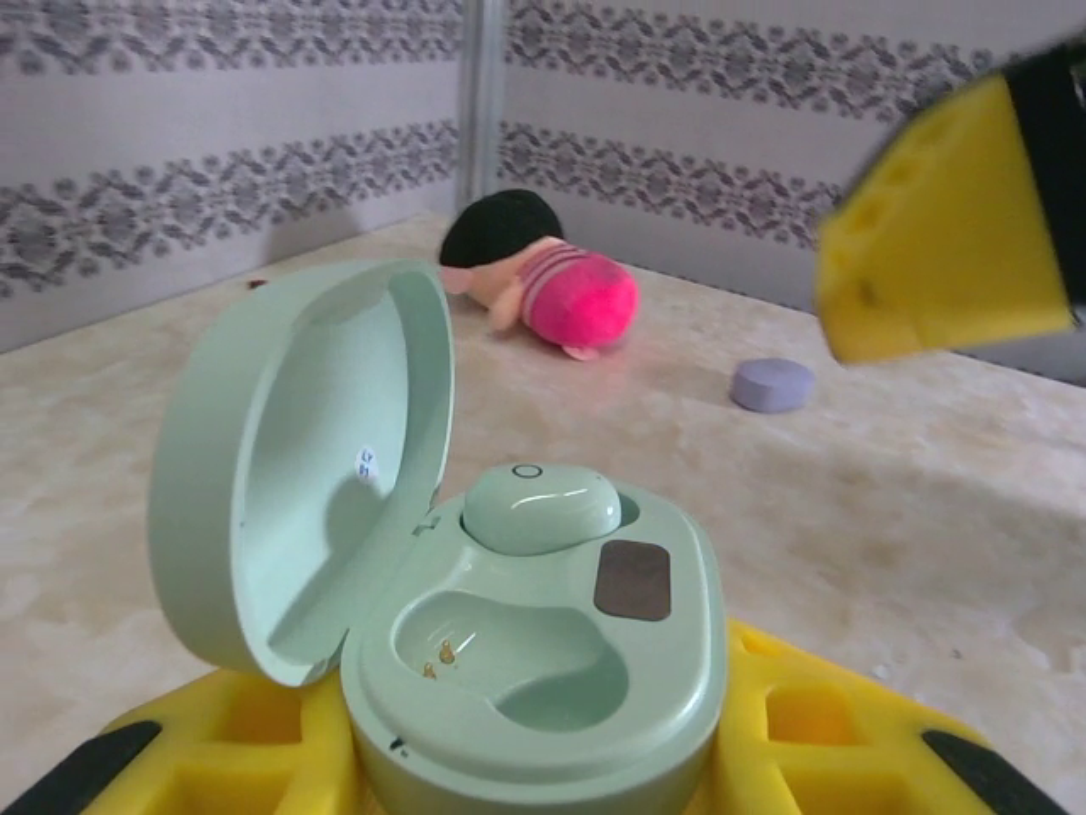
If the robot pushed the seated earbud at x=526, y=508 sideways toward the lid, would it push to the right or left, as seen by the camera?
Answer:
left
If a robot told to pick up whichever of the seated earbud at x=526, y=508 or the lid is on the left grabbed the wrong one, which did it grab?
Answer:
the seated earbud
